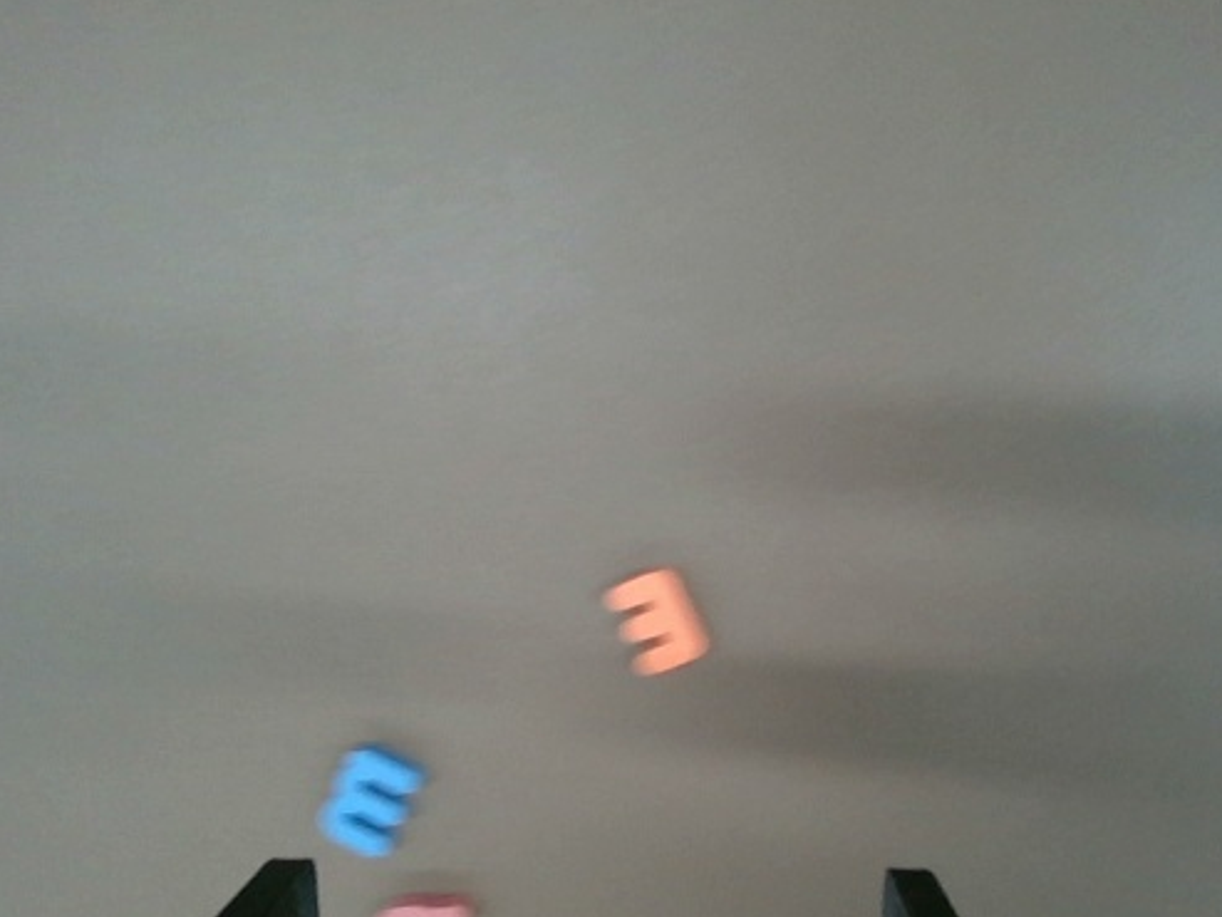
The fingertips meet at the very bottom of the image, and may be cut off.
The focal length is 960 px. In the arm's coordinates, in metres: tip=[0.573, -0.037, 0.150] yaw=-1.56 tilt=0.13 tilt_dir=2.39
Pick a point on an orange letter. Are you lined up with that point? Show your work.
Orange letter: at (663, 620)
Spot straight below the gripper: (670, 660)
Error right in the image ≈ -0.003 m
Error up in the image ≈ 0.013 m
Image right, in the arm's axes = (cos(yaw), sin(yaw)) = (cos(-1.56), sin(-1.56)) = (0.011, -1.000)
Image up, in the arm's axes = (-sin(yaw), cos(yaw)) = (1.000, 0.011)
Move = error right × image right + error up × image up = -0.003 × (0.011, -1.000) + 0.013 × (1.000, 0.011) = (0.013, 0.003) m
New position = tip + move = (0.573, -0.037) + (0.013, 0.003) = (0.586, -0.034) m
Distance to move = √(0.013² + 0.003²) = 0.013 m
Lined up (within 0.02 m)? 0.013 < 0.02, so yes
